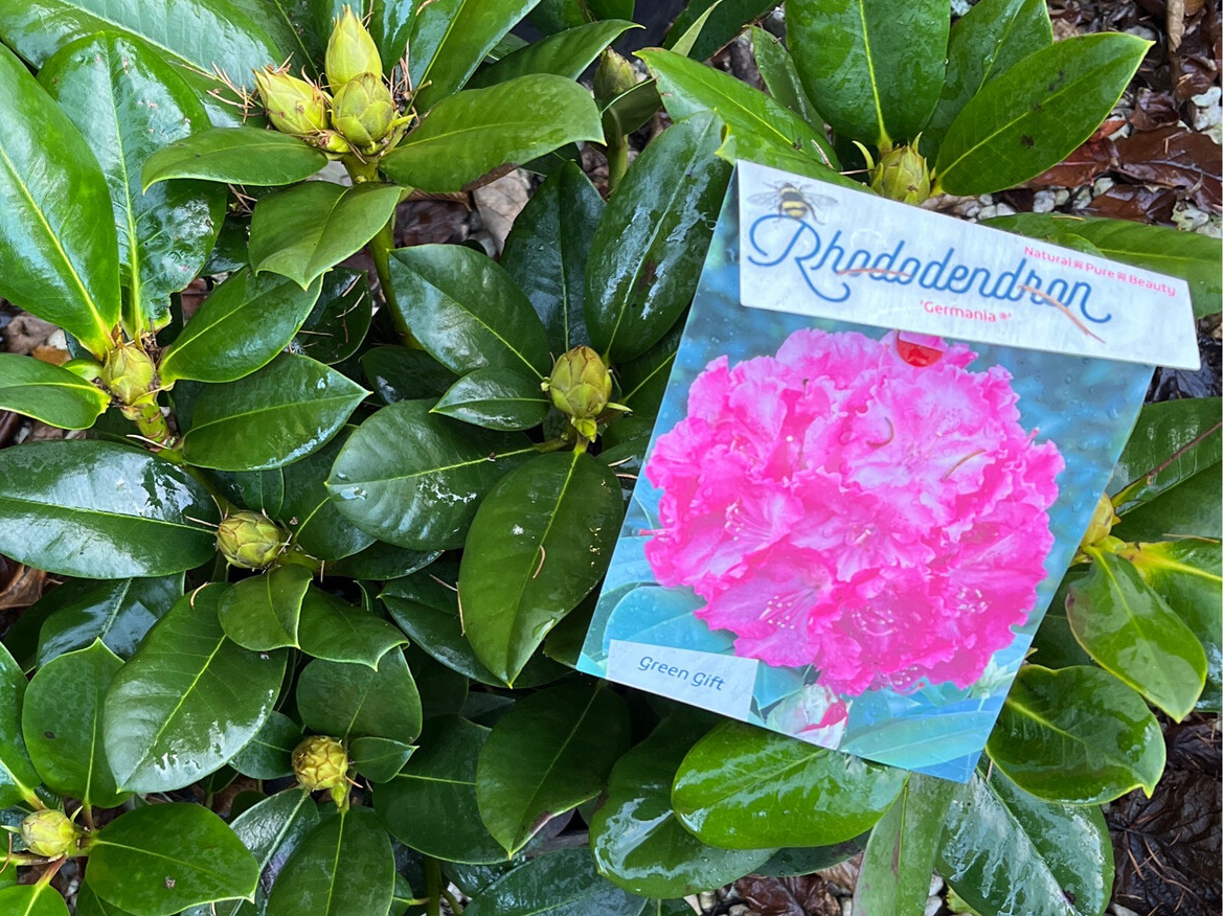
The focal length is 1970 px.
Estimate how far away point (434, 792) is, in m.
0.551
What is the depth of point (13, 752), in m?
0.531
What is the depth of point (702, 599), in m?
0.474
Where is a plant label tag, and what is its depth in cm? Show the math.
Pixel: (875, 470)
Edge pixels: (720, 709), (1021, 238)
Apparent size = sqrt((1021 - 720)**2 + (709 - 238)**2) = 559 px
Physical size ~ 13.1 cm
Depth = focal length * physical size / apparent size = 1970 * 13.1 / 559 = 46.2 cm
